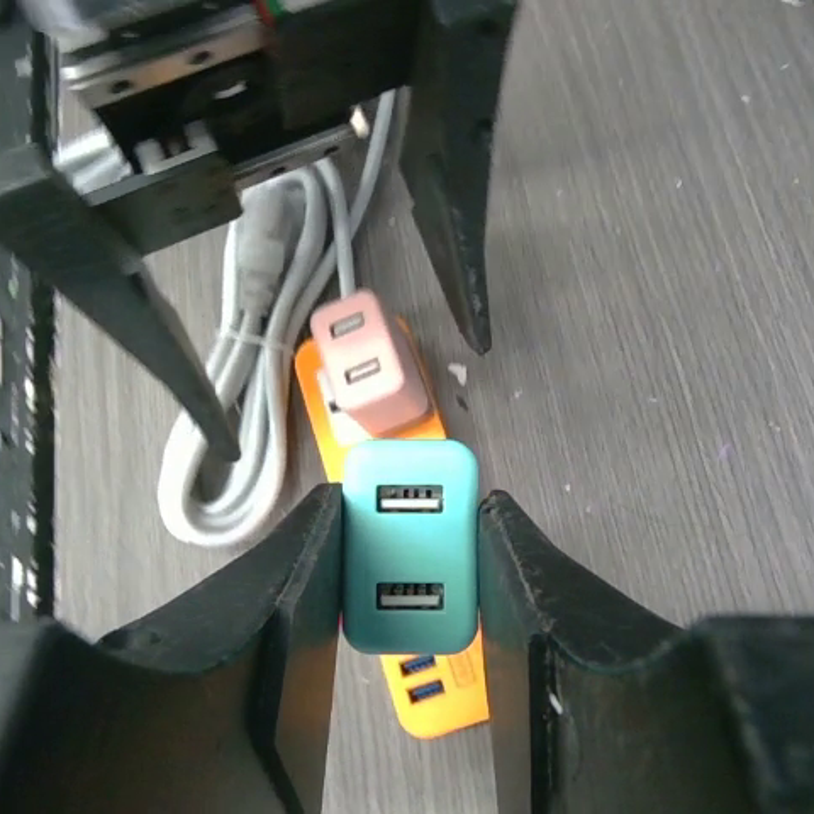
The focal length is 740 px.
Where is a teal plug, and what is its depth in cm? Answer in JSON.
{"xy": [409, 479], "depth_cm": 13.4}
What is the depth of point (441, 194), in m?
0.22
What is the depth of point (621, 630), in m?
0.08
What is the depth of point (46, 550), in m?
0.33
